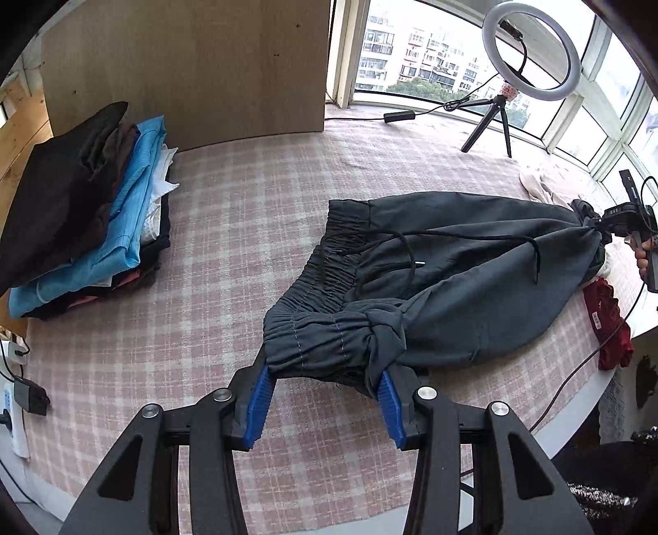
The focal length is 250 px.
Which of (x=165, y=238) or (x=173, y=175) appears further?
(x=173, y=175)

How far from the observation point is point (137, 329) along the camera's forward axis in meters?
0.211

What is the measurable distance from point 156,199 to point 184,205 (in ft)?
0.230

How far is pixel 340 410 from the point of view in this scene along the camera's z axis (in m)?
0.203

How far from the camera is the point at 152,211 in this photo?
8.35 inches

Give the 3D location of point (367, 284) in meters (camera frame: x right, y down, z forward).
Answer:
(0.038, 0.003, 0.233)

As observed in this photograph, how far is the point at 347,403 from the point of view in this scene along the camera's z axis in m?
0.206

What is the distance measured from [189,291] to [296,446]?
7.29 inches

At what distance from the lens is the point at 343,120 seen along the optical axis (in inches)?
16.76

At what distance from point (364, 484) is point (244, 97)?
521mm

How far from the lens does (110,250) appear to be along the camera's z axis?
0.168 meters

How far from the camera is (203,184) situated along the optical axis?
0.314 meters

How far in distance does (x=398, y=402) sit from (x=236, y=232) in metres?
0.259

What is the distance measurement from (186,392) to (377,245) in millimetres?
237

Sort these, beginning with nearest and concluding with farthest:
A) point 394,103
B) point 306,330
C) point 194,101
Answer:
point 306,330
point 194,101
point 394,103

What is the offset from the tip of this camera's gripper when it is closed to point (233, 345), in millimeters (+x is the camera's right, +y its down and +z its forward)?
(-87, 26, 89)

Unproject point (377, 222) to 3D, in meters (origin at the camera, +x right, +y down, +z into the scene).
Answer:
(0.055, -0.063, 0.267)

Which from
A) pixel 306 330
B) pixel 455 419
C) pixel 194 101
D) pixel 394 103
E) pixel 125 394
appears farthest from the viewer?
pixel 394 103

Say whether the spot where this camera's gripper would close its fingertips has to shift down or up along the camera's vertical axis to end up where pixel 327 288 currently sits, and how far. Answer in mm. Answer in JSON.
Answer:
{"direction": "up", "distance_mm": 27}

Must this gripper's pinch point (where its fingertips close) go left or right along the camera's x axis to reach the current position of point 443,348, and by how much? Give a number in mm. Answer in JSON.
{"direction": "right", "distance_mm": 99}

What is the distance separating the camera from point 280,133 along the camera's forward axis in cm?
38.1

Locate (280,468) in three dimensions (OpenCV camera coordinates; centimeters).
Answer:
(-4.0, 16.2, 17.1)

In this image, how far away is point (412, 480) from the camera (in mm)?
172

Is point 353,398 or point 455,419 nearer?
point 455,419

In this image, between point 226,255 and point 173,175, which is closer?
point 226,255

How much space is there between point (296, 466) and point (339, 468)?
37 mm

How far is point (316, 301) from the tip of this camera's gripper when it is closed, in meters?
0.091
